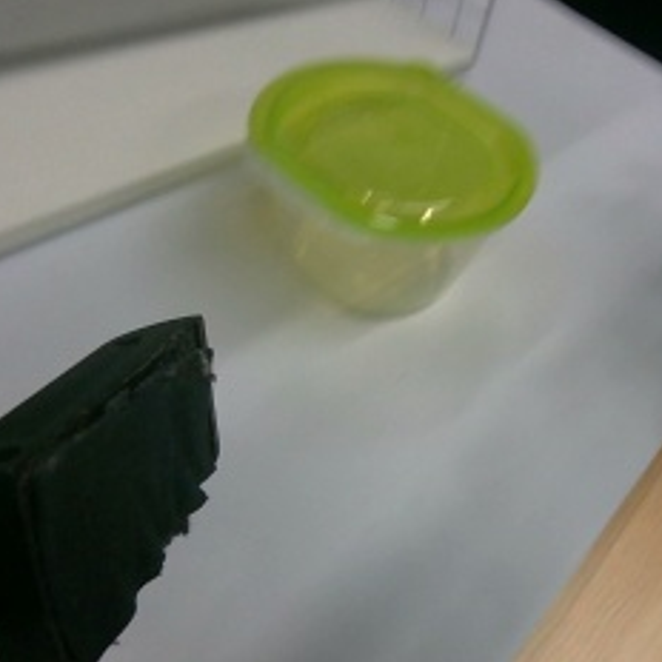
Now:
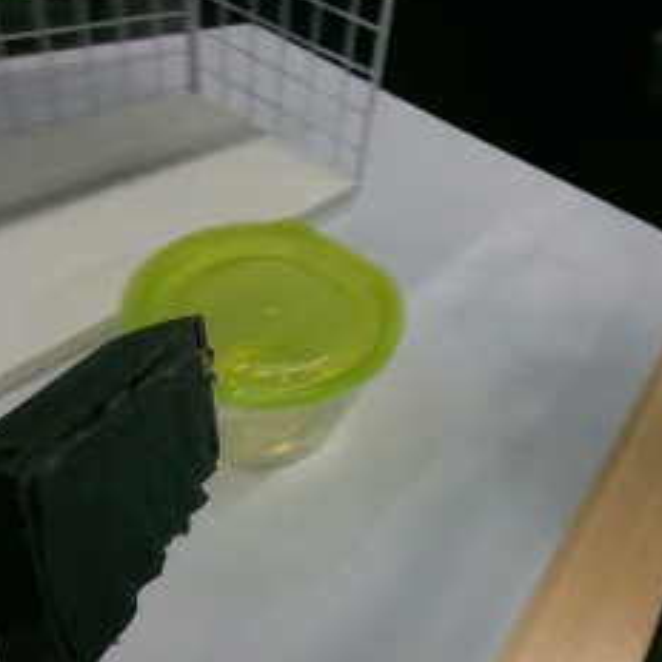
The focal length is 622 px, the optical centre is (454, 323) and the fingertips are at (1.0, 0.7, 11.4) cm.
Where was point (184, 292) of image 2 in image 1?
[309, 126]
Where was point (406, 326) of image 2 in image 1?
[537, 187]
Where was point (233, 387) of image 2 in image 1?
[358, 214]
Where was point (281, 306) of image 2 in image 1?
[408, 145]
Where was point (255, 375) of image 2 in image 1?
[379, 207]
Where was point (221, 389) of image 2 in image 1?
[345, 214]
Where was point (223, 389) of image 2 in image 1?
[348, 215]
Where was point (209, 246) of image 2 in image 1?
[337, 80]
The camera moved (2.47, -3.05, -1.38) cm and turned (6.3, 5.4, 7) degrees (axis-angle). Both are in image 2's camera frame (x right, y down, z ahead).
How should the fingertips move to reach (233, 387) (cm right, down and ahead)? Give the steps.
In image 1: (358, 214)
Lens distortion: small
Without the rotation = (358, 214) rotated by (-6.3, -5.4, -7) degrees = (290, 298)
Parallax in y = 298 - 387 = -89 px
Pixels from centre = 298 - 323 = -25 px
Depth = (focal length × move down - pixels from centre × move ahead) / parallax = (622 × (-3.05) - (-25) × (-1.38)) / (-89) = (-1897.1 - 34.5) / (-89) = -1931.6 / (-89) = 21.7 cm
Right of the camera = (x - centre x) × depth / focal length = (233 - 454) × 21.7 / 622 = -7.7 cm
Down from the camera = (y - centre y) × depth / focal length = (387 - 323) × 21.7 / 622 = 2.2 cm
Offset = (right, down, depth) - fingertips = (-7.7, 2.2, 21.7) - (1.0, 0.7, 11.4) = (-8.7, 1.5, 10.3) cm
Between the fingers? no
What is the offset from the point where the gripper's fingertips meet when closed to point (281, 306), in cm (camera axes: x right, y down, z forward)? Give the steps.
In image 1: (408, 145)
Lens distortion: small
Without the rotation = (408, 145) rotated by (-6.3, -5.4, -7) degrees = (333, 225)
Parallax in y = 225 - 306 = -81 px
Pixels from centre = 225 - 323 = -98 px
Depth = (focal length × move down - pixels from centre × move ahead) / parallax = (622 × (-3.05) - (-98) × (-1.38)) / (-81) = (-1897.1 - 135.24) / (-81) = -2032.34 / (-81) = 25.1 cm
Right of the camera = (x - centre x) × depth / focal length = (281 - 454) × 25.1 / 622 = -7.0 cm
Down from the camera = (y - centre y) × depth / focal length = (306 - 323) × 25.1 / 622 = -0.7 cm
Offset = (right, down, depth) - fingertips = (-7.0, -0.7, 25.1) - (1.0, 0.7, 11.4) = (-8.0, -1.4, 13.7) cm
Between the fingers? no
